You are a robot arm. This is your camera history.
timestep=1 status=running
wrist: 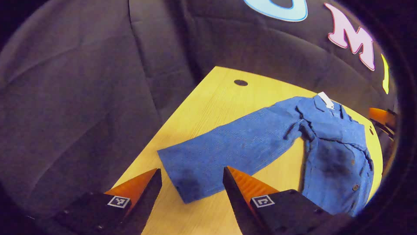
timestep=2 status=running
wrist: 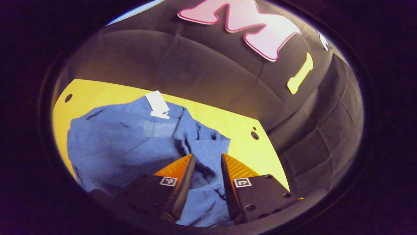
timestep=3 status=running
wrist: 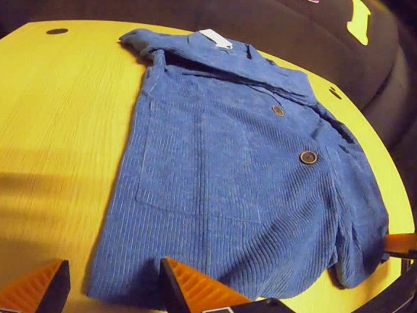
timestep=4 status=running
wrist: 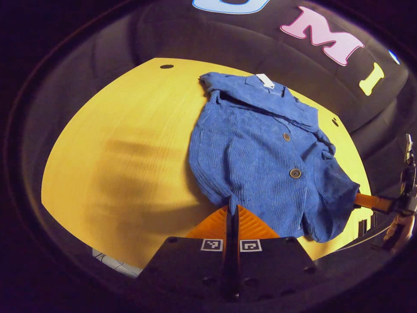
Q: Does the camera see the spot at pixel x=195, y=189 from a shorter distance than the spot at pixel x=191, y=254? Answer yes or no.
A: No
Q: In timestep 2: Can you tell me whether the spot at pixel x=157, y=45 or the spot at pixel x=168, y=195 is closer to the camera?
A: spot at pixel x=168, y=195
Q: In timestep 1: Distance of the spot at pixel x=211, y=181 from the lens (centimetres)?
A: 23.2
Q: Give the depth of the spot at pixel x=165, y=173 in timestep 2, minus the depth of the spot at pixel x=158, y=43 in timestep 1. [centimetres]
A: -46.1
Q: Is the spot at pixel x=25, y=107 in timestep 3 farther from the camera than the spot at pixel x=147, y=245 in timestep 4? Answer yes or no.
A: Yes
